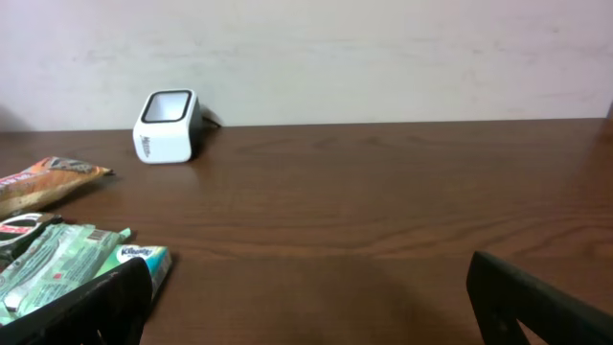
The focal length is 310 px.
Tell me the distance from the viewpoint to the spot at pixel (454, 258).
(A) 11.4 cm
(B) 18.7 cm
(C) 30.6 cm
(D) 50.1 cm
(C) 30.6 cm
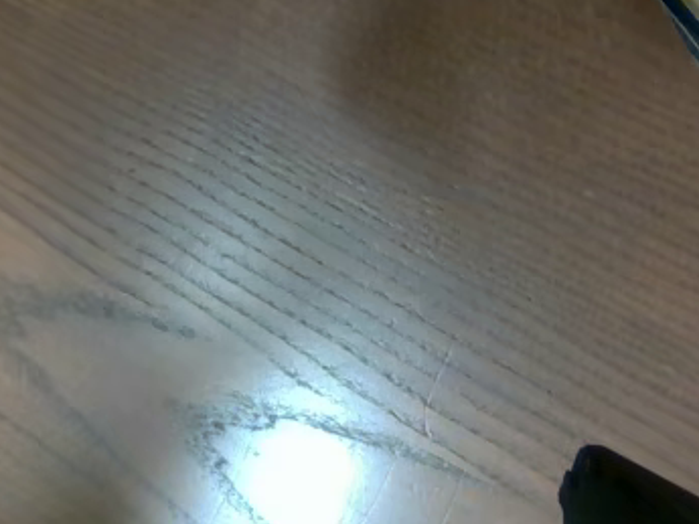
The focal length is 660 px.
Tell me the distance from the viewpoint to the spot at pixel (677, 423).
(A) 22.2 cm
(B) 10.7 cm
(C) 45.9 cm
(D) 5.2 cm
(A) 22.2 cm
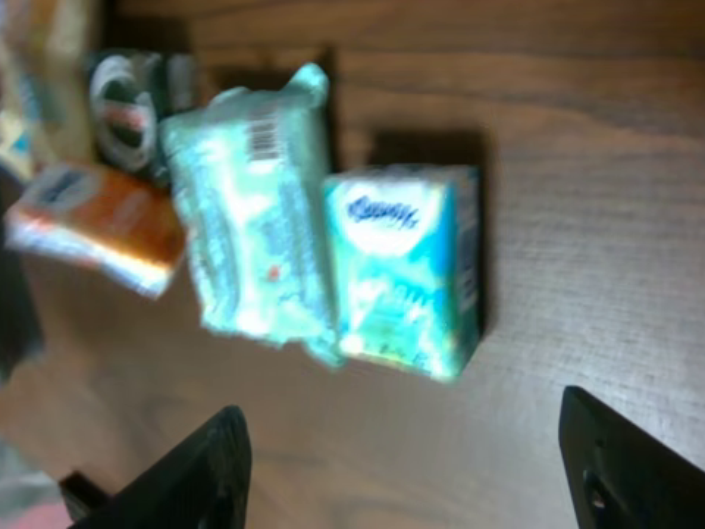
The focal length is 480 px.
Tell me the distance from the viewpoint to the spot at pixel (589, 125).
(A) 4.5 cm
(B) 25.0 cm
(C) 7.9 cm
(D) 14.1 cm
(D) 14.1 cm
